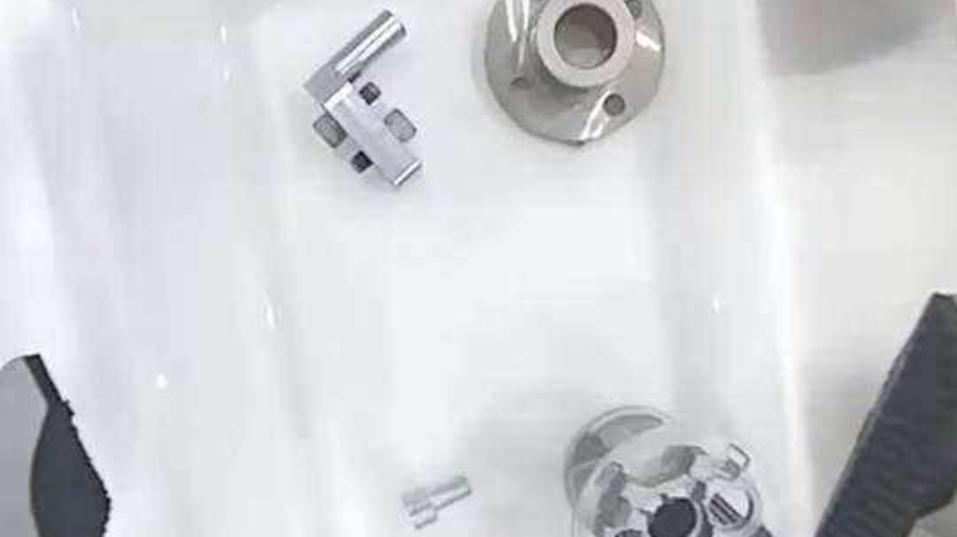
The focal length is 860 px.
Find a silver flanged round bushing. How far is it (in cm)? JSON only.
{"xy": [575, 39], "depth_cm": 26.2}
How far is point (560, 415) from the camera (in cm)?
28.6
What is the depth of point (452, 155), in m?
0.276
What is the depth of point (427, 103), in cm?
27.4
